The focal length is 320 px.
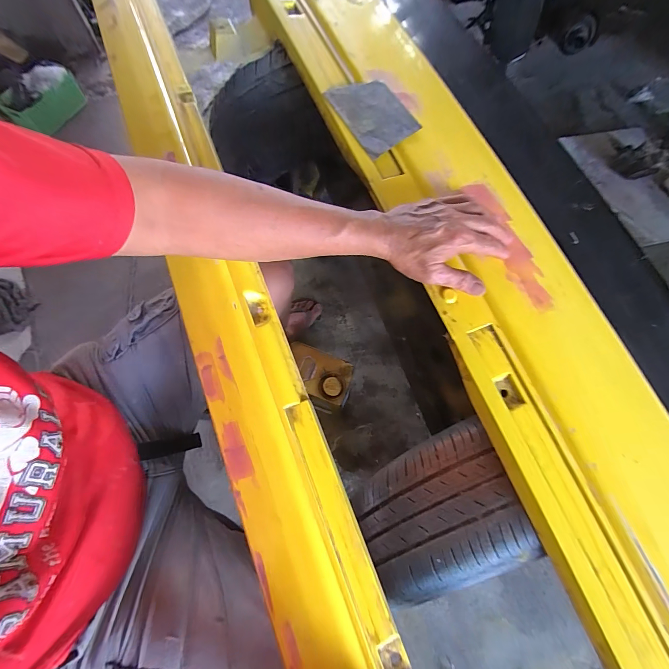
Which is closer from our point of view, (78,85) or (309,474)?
(309,474)

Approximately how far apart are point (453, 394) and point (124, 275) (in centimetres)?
113.9

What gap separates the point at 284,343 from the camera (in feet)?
1.229

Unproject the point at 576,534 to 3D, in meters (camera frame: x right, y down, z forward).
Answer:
(0.252, 0.208, 0.335)

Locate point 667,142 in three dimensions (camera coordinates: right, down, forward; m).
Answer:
(1.706, -0.986, 1.620)

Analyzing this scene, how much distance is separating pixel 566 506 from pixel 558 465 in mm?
41

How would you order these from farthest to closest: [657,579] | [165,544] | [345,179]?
[345,179]
[165,544]
[657,579]

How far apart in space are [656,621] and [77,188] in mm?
644

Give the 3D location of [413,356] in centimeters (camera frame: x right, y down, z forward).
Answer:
(14.0, 3.8, 57.3)

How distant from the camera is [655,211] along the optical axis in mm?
1421

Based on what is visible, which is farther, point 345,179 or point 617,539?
point 345,179

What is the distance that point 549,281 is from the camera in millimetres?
430

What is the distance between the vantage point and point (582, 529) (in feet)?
1.100

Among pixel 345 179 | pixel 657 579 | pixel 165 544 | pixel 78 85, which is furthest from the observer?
pixel 78 85

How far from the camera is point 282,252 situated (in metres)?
0.356

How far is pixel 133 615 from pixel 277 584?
202mm

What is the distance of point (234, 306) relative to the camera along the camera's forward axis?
0.369m

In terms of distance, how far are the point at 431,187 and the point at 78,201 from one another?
15.96 inches

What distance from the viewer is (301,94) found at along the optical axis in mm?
571

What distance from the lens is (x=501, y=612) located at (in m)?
0.821

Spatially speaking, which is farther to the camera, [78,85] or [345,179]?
[78,85]

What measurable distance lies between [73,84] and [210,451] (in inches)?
64.76

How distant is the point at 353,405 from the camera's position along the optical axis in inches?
38.02
